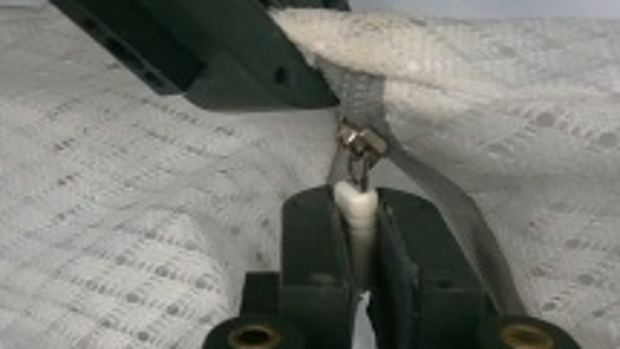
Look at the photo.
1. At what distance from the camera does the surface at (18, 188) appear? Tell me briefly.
Approximately 13 cm.
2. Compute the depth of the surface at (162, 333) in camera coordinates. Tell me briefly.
About 12 cm.
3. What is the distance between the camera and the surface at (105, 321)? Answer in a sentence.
Its depth is about 13 cm.
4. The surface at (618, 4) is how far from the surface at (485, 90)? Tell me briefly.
7 cm
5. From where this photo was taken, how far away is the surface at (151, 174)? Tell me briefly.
Roughly 13 cm.
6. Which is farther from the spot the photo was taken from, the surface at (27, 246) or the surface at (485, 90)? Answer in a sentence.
The surface at (27, 246) is further.
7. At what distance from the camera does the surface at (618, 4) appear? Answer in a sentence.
That's 13 cm.
